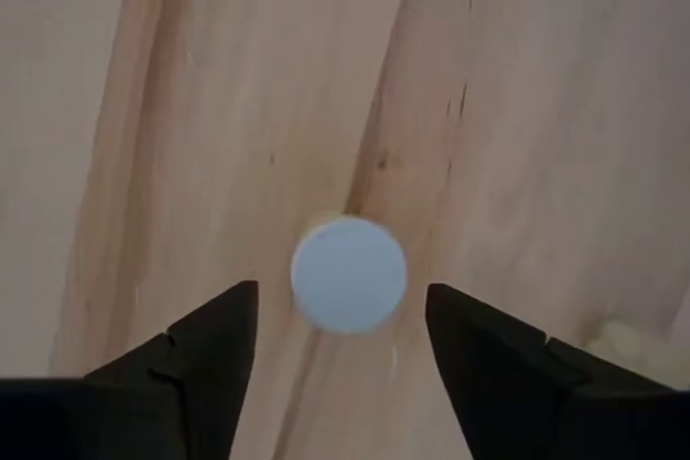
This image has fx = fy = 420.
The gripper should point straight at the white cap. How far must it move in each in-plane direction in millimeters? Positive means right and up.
[-1, +14]
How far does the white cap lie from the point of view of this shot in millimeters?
105
